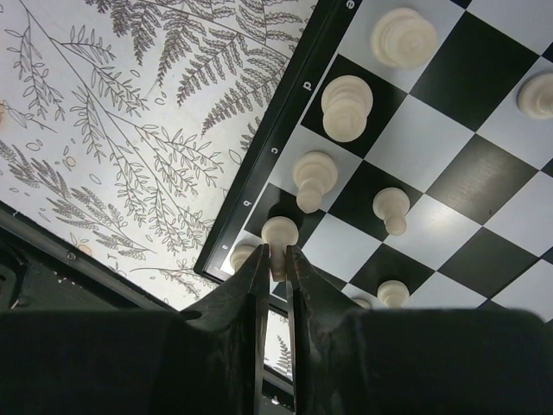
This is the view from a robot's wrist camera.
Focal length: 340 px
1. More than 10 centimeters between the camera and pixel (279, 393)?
yes
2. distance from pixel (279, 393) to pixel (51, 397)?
28.1 centimeters
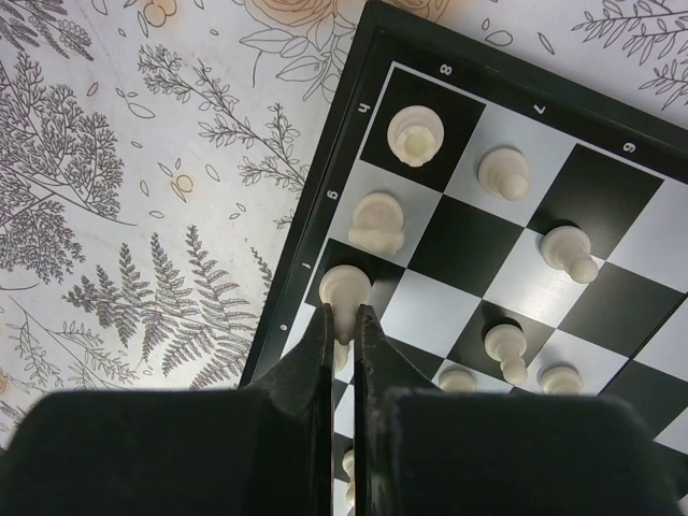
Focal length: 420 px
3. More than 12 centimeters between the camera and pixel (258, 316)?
yes
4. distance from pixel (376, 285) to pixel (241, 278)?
6.7 centimeters
